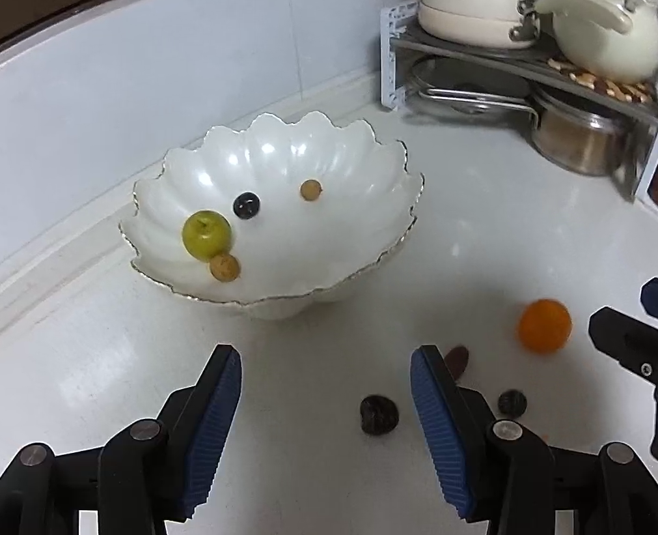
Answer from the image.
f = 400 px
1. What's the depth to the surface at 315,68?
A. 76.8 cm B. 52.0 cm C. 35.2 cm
B.
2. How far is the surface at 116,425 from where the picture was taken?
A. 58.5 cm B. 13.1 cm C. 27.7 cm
C.
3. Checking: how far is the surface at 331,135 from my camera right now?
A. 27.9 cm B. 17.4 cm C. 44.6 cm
C.
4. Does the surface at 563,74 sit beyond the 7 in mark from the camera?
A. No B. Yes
B.
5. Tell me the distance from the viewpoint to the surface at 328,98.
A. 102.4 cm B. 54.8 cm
B.
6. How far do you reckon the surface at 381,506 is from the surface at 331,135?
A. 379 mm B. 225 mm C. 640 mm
A.
